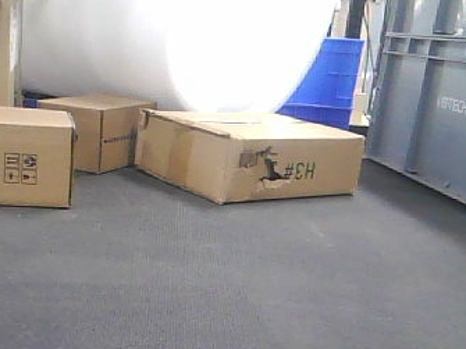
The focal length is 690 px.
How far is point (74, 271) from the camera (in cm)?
60.5
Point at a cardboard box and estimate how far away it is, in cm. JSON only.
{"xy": [220, 156], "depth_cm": 87.0}
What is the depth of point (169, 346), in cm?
48.2
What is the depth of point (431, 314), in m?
0.581
